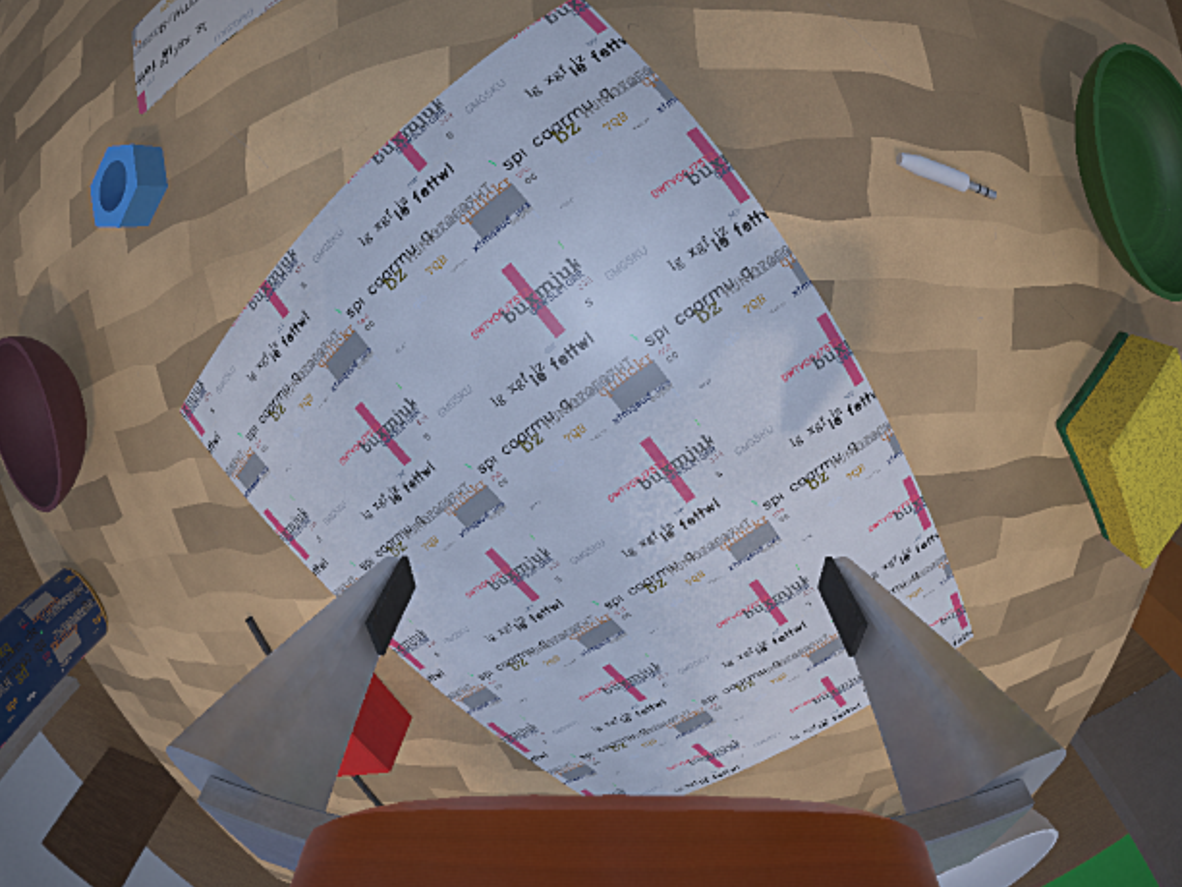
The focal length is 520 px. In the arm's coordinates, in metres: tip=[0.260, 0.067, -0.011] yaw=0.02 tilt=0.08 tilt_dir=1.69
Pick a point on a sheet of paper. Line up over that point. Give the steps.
Sheet of paper: at (576, 424)
Where the gripper would land: (618, 493)
Offset right in the picture ≈ -0.013 m
Offset up in the picture ≈ 0.023 m
Picture right, in the arm's axes = (cos(yaw), sin(yaw)) = (cos(0.02), sin(0.02)) = (1.000, 0.020)
Picture up, in the arm's axes = (-sin(yaw), cos(yaw)) = (-0.020, 1.000)
Move = offset right · picture right + offset up · picture up = -0.013 · (1.000, 0.020) + 0.023 · (-0.020, 1.000) = (-0.013, 0.023) m
Goal = tip + move = (0.260, 0.067) + (-0.013, 0.023) = (0.247, 0.090) m
Length of the move = √((-0.013)² + 0.023²) = 0.026 m
Lined up already (within 0.02 m)? 0.026 ≥ 0.02, so no
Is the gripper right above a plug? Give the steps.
Plug: at (941, 174)
Where the gripper would land: (618, 493)
Offset right in the picture ≈ 0.101 m
Offset up in the picture ≈ 0.109 m
Picture right, in the arm's axes = (cos(yaw), sin(yaw)) = (cos(0.02), sin(0.02)) = (1.000, 0.020)
Picture up, in the arm's axes = (-sin(yaw), cos(yaw)) = (-0.020, 1.000)
Move = offset right · picture right + offset up · picture up = 0.101 · (1.000, 0.020) + 0.109 · (-0.020, 1.000) = (0.099, 0.111) m
Goal = tip + move = (0.260, 0.067) + (0.099, 0.111) = (0.359, 0.178) m
Length of the move = √(0.099² + 0.111²) = 0.149 m
Lined up (within 0.02 m)? 0.149 ≥ 0.02, so no
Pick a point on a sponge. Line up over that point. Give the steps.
Sponge: at (1136, 445)
Where the gripper would land: (618, 493)
Offset right in the picture ≈ 0.193 m
Offset up in the picture ≈ 0.032 m
Picture right, in the arm's axes = (cos(yaw), sin(yaw)) = (cos(0.02), sin(0.02)) = (1.000, 0.020)
Picture up, in the arm's axes = (-sin(yaw), cos(yaw)) = (-0.020, 1.000)
Move = offset right · picture right + offset up · picture up = 0.193 · (1.000, 0.020) + 0.032 · (-0.020, 1.000) = (0.192, 0.036) m
Goal = tip + move = (0.260, 0.067) + (0.192, 0.036) = (0.452, 0.103) m
Length of the move = √(0.192² + 0.036²) = 0.195 m
Lined up already (within 0.02 m)? 0.195 ≥ 0.02, so no
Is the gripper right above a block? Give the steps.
Block: at (375, 733)
Where the gripper would land: (618, 493)
Offset right in the picture ≈ -0.103 m
Offset up in the picture ≈ -0.104 m
Picture right, in the arm's axes = (cos(yaw), sin(yaw)) = (cos(0.02), sin(0.02)) = (1.000, 0.020)
Picture up, in the arm's axes = (-sin(yaw), cos(yaw)) = (-0.020, 1.000)
Move = offset right · picture right + offset up · picture up = -0.103 · (1.000, 0.020) + (-0.104) · (-0.020, 1.000) = (-0.101, -0.106) m
Goal = tip + move = (0.260, 0.067) + (-0.101, -0.106) = (0.159, -0.039) m
Length of the move = √((-0.101)² + (-0.106)²) = 0.146 m
Lined up (within 0.02 m)? 0.146 ≥ 0.02, so no
